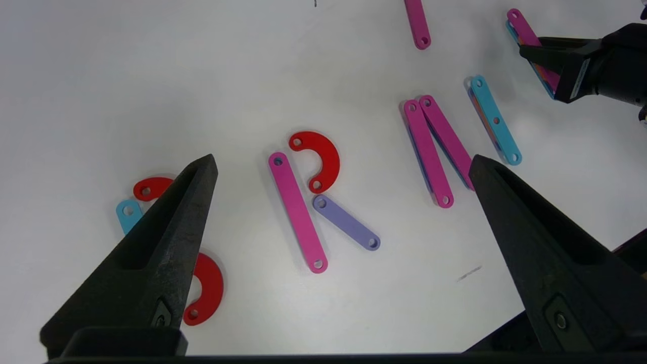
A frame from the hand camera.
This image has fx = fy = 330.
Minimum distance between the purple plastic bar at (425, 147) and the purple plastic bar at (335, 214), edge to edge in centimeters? 7.9
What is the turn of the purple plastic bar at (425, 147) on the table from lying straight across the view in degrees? 70
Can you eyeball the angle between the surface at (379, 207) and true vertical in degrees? 90
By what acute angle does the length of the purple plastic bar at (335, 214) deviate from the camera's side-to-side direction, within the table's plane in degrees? 37
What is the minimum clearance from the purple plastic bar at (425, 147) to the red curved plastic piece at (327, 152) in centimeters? 8.9
